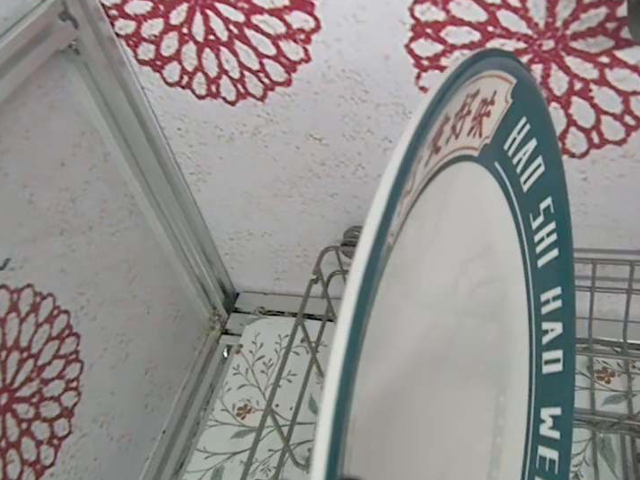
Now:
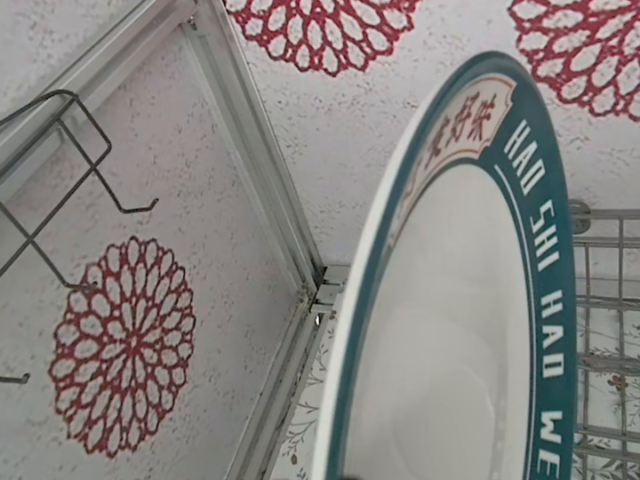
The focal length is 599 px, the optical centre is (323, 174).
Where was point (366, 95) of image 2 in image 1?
[267, 125]
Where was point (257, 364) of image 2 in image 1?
[158, 401]
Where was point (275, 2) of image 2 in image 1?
[166, 27]
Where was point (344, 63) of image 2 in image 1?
[242, 92]
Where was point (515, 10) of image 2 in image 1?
[412, 47]
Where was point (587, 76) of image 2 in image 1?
hidden
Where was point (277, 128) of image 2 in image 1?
[177, 155]
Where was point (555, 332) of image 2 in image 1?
moved
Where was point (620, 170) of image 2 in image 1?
hidden
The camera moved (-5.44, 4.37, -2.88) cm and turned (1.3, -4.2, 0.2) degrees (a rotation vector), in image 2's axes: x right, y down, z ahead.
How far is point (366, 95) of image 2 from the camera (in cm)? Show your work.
In image 1: (267, 125)
Lens distortion: small
Corrected for the turn = (267, 125) rotated by (-1.3, 4.2, -0.2) degrees = (311, 139)
Parallax in x = 311 - 366 = -55 px
Pixels from centre = 311 - 323 = -12 px
Depth = (focal length × move right - pixels from centre × move ahead) / parallax = (599 × (-5.44) - (-12) × (-2.88)) / (-55) = (-3258.56 - 34.56) / (-55) = -3293.12 / (-55) = 59.9 cm
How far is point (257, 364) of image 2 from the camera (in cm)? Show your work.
In image 1: (158, 401)
Lens distortion: small, but non-square pixels can throw off triangulation
Depth by eye ≈ 68.9 cm
